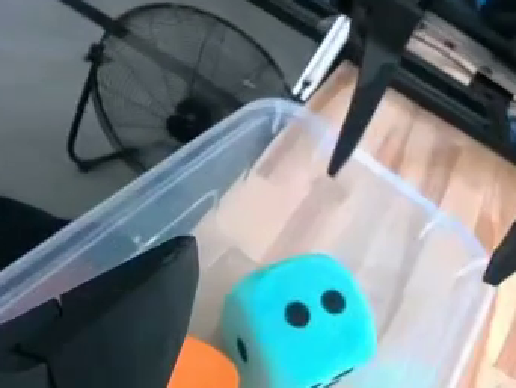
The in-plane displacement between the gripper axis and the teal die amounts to 2.9 cm to the left and 13.2 cm down.
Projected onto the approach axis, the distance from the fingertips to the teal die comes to 16.1 cm.
